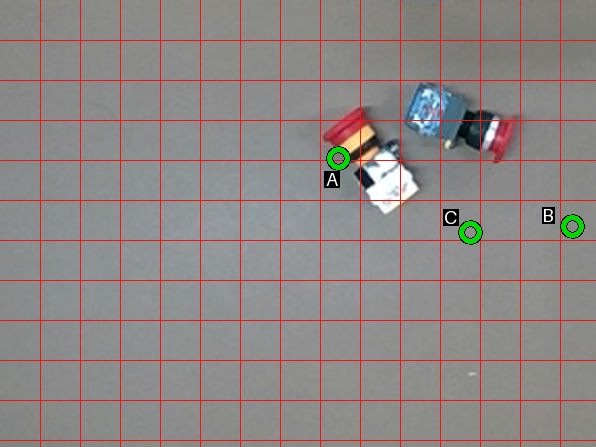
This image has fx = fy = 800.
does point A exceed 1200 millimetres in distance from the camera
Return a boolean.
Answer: false
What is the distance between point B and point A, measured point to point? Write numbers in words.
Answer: one hundred eighty-seven millimetres
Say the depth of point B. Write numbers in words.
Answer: five hundred ninety-seven millimetres
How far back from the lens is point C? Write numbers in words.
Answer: six hundred eight millimetres
